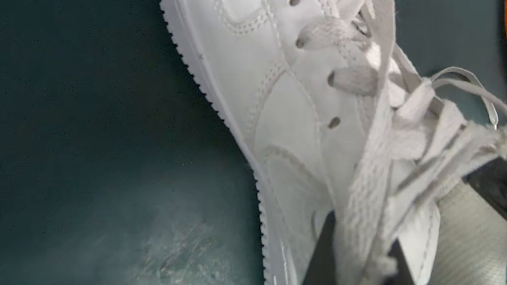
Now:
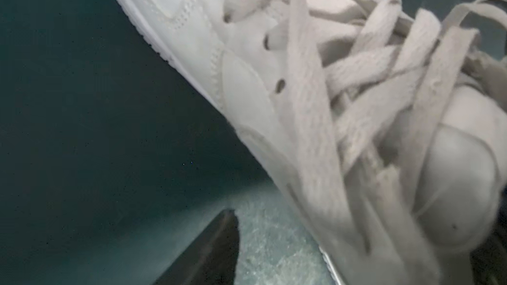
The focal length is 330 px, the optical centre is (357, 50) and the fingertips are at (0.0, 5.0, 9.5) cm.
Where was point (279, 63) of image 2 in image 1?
[338, 101]
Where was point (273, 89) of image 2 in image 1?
[326, 123]
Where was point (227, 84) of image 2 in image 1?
[273, 102]
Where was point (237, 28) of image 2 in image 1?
[307, 56]
